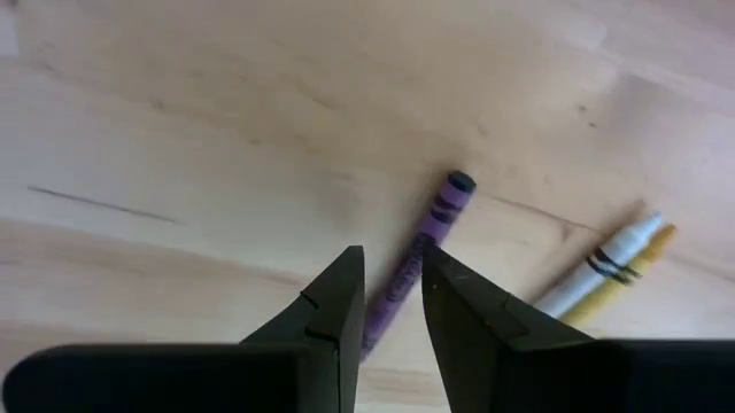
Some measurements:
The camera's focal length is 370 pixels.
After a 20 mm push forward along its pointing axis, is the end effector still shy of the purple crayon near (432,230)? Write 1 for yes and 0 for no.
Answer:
0
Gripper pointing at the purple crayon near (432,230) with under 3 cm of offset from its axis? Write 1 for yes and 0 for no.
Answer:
1
